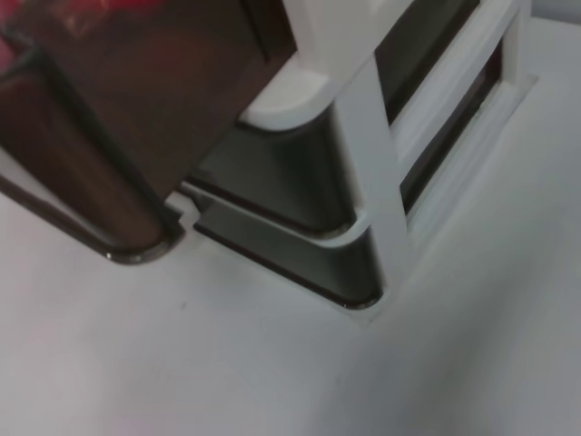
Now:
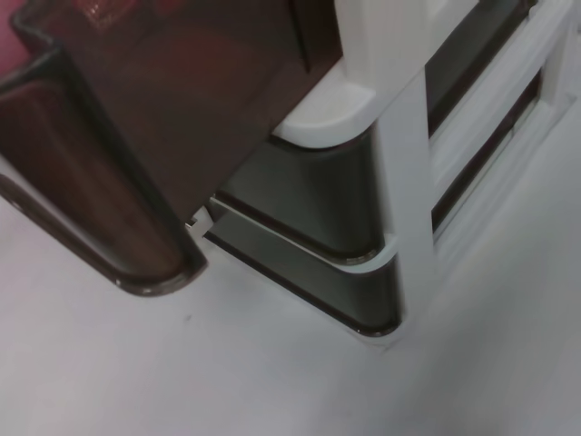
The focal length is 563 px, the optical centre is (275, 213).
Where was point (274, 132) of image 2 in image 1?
[241, 118]
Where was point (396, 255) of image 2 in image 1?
[369, 228]
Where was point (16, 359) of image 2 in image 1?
[23, 355]
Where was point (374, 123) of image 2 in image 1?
[331, 106]
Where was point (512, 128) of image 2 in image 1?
[479, 109]
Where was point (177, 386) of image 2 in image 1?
[176, 369]
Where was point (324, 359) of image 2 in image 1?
[312, 334]
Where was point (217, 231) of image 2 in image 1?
[207, 223]
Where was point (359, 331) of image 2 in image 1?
[343, 305]
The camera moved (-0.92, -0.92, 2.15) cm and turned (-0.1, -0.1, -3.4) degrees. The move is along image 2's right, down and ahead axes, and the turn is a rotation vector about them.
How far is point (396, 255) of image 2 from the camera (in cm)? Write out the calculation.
Match in image 1: (369, 228)
Lens distortion: small
Without the rotation = (369, 228) rotated by (0.1, 0.1, 3.4) degrees = (369, 233)
Parallax in x = 369 − 396 = -27 px
Pixels from centre = 369 − 275 = 94 px
Depth = (focal length × move right − pixels from centre × move ahead) ÷ parallax = (563 × (-0.92) − 94 × 2.15) ÷ (-27) = (-517.96 − 202.1) ÷ (-27) = -720.06 ÷ (-27) = 26.7 cm
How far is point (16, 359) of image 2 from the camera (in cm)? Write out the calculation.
Match in image 1: (23, 355)
Lens distortion: small
Without the rotation = (23, 355) rotated by (0.1, 0.1, 3.4) degrees = (16, 339)
Parallax in y = 339 − 359 = -20 px
Pixels from centre = 339 − 213 = 126 px
Depth = (focal length × move down − pixels from centre × move ahead) ÷ parallax = (563 × (-0.92) − 126 × 2.15) ÷ (-20) = (-517.96 − 270.9) ÷ (-20) = -788.86 ÷ (-20) = 39.4 cm
